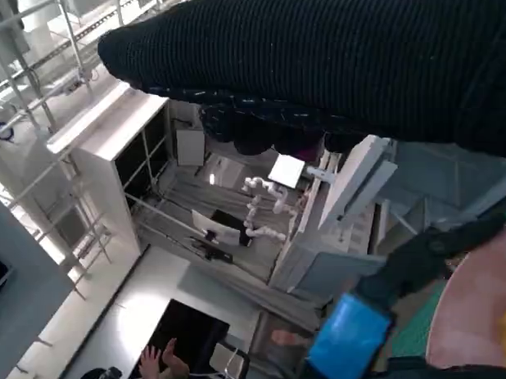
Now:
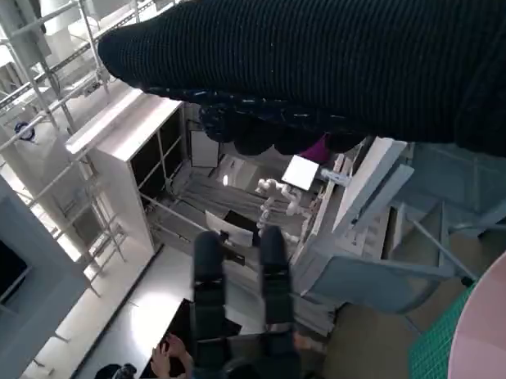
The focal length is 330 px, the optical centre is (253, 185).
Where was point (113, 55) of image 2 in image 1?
on the gripper
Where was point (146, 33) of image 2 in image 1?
on the gripper
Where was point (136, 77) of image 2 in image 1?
on the gripper
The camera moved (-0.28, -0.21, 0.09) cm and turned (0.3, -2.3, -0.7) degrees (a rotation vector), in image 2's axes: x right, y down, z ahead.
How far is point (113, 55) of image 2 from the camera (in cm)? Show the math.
Same point in image 1: it moves with the camera, so can't triangulate
Estimated depth ≈ 8.5 cm
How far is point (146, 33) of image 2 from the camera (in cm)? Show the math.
Same point in image 1: it moves with the camera, so can't triangulate
Estimated depth ≈ 8.1 cm
